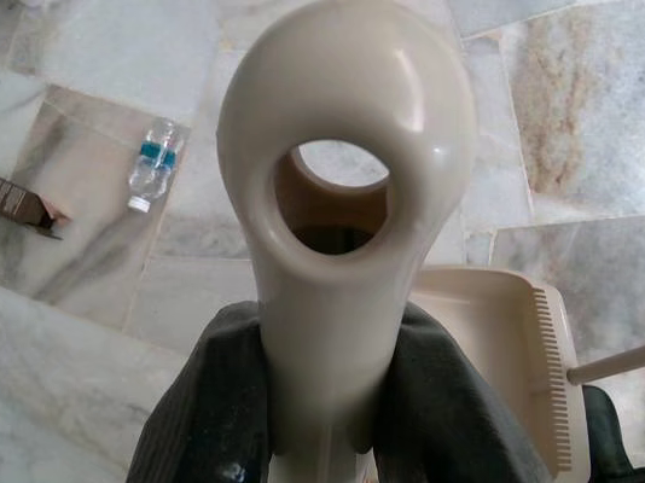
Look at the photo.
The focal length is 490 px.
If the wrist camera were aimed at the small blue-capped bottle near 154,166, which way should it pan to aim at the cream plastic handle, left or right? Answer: right
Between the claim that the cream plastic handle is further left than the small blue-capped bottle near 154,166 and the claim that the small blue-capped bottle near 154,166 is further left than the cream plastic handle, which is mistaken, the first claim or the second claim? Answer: the first claim
